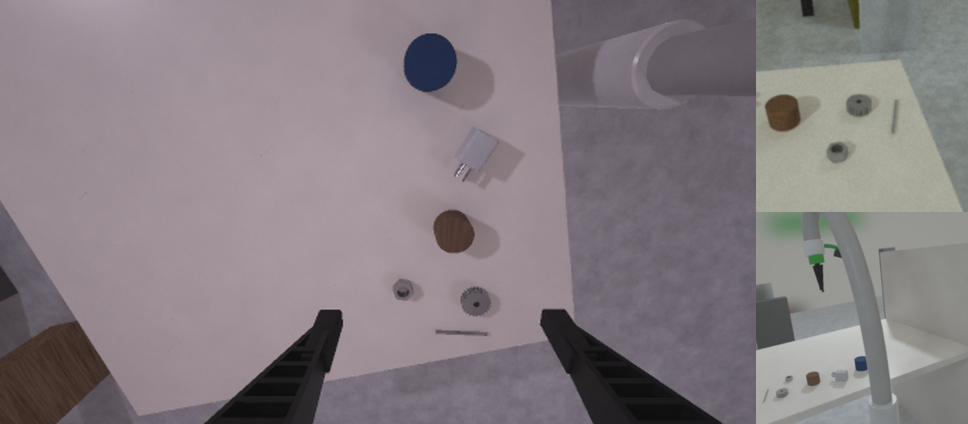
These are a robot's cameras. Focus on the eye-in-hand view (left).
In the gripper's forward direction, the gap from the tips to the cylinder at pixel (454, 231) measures 11.4 inches.
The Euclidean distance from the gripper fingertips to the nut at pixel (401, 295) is 14.5 inches.
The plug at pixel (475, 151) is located 11.9 inches from the end effector's fingertips.
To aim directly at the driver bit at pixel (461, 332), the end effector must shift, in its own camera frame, down.
